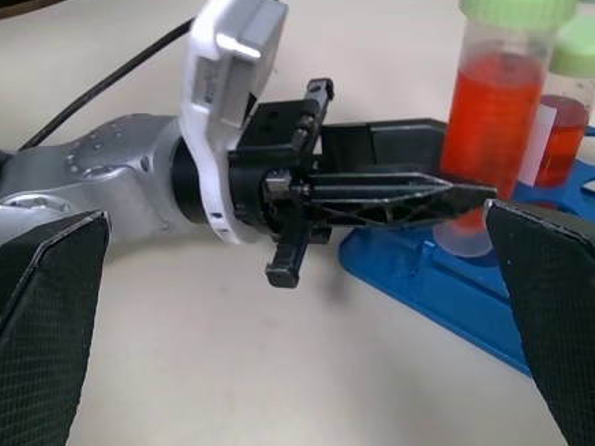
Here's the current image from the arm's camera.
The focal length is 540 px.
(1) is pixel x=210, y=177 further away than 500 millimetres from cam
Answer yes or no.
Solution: No.
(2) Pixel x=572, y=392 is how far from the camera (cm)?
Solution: Roughly 8.1 centimetres.
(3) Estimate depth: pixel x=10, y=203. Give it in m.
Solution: Pixel x=10, y=203 sits about 0.237 metres away.
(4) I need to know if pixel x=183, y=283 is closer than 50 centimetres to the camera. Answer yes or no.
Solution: Yes.
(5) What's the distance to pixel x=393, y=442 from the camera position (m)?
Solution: 0.224 metres or so.
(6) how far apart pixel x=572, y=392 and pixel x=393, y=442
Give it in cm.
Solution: Around 15.7 centimetres.
